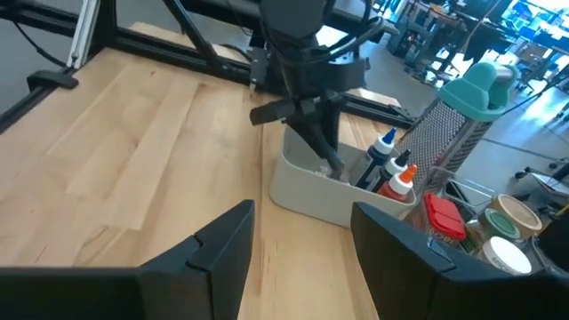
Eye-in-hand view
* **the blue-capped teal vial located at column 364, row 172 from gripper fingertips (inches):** 15.0
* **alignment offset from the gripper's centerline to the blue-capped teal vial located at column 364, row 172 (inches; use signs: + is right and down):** (4.8, 4.9)
